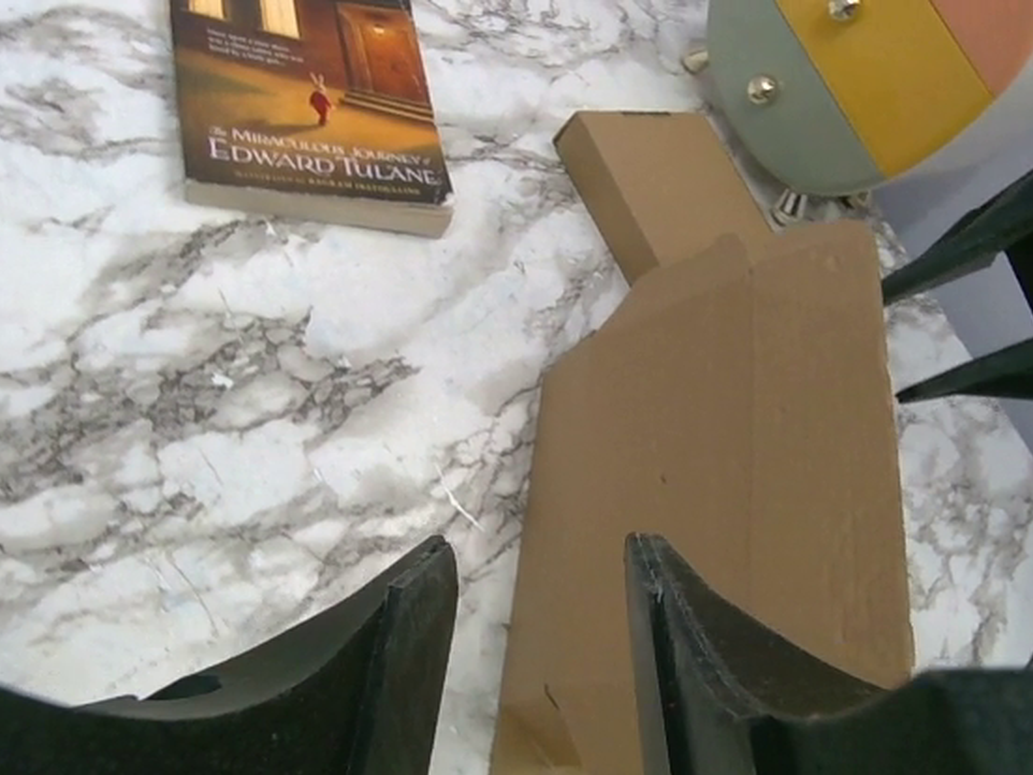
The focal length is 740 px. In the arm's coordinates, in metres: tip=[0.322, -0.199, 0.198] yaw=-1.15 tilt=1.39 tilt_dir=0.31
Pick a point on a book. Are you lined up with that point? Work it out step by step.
Book: pixel (304, 103)
Where the gripper would land if lowered straight down: (315, 691)
Error right in the picture: about -0.057 m
Error up in the picture: about 0.279 m
Picture right, in the arm's axes = (cos(yaw), sin(yaw)) = (cos(-1.15), sin(-1.15)) = (0.408, -0.913)
Picture up, in the arm's axes = (-sin(yaw), cos(yaw)) = (0.913, 0.408)
Move = error right * picture right + error up * picture up = -0.057 * (0.408, -0.913) + 0.279 * (0.913, 0.408) = (0.231, 0.166) m
New position = tip + move = (0.322, -0.199) + (0.231, 0.166) = (0.553, -0.033) m
Distance to move = sqrt(0.231^2 + 0.166^2) = 0.284 m
Lined up (within 0.02 m)? 0.284 >= 0.02, so no
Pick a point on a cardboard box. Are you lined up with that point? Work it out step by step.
Cardboard box: pixel (721, 422)
Where the gripper would land if lowered straight down: (315, 691)
Error right in the picture: about 0.108 m
Error up in the picture: about 0.091 m
Picture right, in the arm's axes = (cos(yaw), sin(yaw)) = (cos(-1.15), sin(-1.15)) = (0.408, -0.913)
Picture up, in the arm's axes = (-sin(yaw), cos(yaw)) = (0.913, 0.408)
Move = error right * picture right + error up * picture up = 0.108 * (0.408, -0.913) + 0.091 * (0.913, 0.408) = (0.127, -0.061) m
New position = tip + move = (0.322, -0.199) + (0.127, -0.061) = (0.449, -0.260) m
Distance to move = sqrt(0.127^2 + (-0.061)^2) = 0.141 m
Lined up (within 0.02 m)? 0.141 >= 0.02, so no
